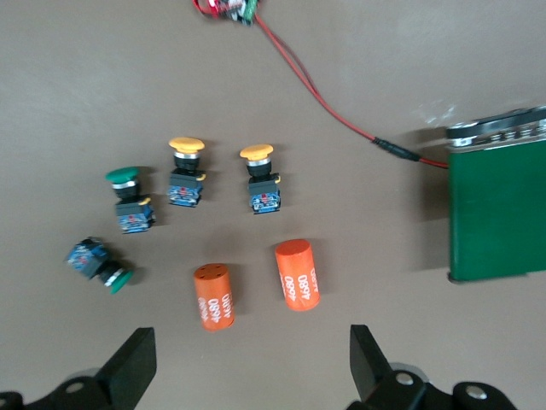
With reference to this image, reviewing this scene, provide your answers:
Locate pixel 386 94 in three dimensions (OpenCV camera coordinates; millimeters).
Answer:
(127, -131, 376)

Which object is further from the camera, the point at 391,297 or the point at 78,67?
the point at 391,297

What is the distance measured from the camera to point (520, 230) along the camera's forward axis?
13.77 inches

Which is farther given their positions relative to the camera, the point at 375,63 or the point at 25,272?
the point at 25,272

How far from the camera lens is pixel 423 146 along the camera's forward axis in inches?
15.50

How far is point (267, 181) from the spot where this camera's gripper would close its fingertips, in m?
0.241

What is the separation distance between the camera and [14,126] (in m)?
0.399

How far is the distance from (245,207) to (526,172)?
1.019 feet

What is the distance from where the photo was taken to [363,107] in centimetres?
38.2

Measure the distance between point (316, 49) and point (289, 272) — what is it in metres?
0.258

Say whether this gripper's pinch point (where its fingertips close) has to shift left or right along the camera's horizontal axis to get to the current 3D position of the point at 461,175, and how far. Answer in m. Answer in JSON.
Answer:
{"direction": "right", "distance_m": 0.201}

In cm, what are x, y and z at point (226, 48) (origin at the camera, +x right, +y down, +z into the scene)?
(-5.5, -17.8, 36.5)

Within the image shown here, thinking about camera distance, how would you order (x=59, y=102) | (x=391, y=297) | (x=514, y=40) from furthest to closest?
(x=391, y=297) > (x=59, y=102) > (x=514, y=40)

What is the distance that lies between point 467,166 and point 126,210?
15.15 inches

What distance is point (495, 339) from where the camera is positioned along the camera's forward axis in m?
0.482

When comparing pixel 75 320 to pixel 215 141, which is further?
pixel 75 320

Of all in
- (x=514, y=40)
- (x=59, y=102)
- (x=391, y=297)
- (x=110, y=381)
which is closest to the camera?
(x=110, y=381)

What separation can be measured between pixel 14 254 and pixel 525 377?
772 millimetres

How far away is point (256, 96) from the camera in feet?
1.253

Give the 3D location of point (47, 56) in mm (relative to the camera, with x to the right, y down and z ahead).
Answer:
(-259, -172, 372)

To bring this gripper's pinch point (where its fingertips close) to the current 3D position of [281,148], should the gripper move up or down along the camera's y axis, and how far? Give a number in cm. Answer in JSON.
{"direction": "up", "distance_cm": 13.5}

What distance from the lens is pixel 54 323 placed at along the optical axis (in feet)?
1.622

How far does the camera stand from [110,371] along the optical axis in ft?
0.376

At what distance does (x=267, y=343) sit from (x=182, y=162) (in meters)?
0.297

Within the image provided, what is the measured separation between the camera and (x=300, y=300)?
0.417m

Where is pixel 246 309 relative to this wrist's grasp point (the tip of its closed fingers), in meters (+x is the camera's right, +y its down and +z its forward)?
(-0.031, 0.084, 0.314)

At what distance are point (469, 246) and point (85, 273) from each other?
470 millimetres
